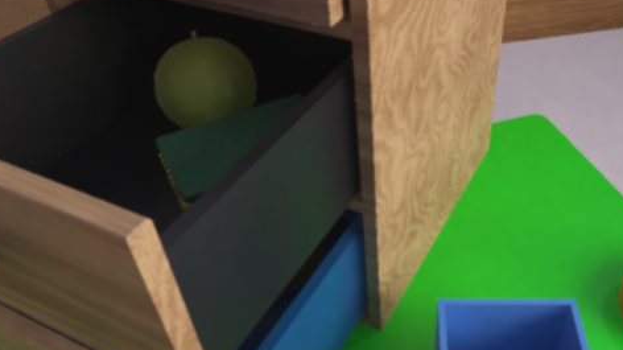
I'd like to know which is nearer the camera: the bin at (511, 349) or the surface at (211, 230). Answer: The surface at (211, 230) is nearer.
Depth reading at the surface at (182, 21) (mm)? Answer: Approximately 511 mm.
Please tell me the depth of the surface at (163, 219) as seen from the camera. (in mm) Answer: Roughly 387 mm from the viewpoint.
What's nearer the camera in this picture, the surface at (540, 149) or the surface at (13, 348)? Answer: The surface at (13, 348) is nearer.
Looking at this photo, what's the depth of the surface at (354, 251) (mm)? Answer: That's 415 mm.
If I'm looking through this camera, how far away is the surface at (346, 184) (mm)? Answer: Depth: 372 mm.
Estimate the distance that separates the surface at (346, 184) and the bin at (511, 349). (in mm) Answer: It's about 183 mm.
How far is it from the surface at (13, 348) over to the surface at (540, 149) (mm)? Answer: My estimate is 498 mm.
